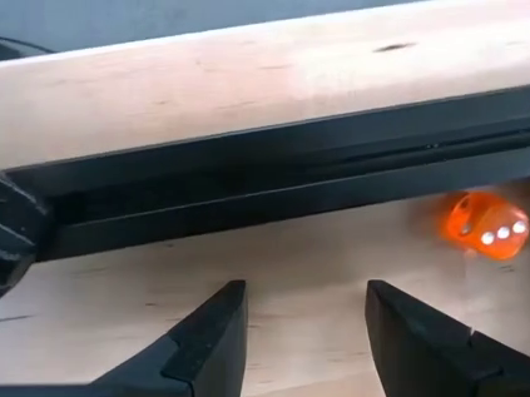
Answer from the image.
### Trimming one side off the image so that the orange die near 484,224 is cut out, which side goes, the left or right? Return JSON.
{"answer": "right"}

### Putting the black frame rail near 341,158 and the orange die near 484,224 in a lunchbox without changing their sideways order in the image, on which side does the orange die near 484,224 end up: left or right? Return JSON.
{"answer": "right"}

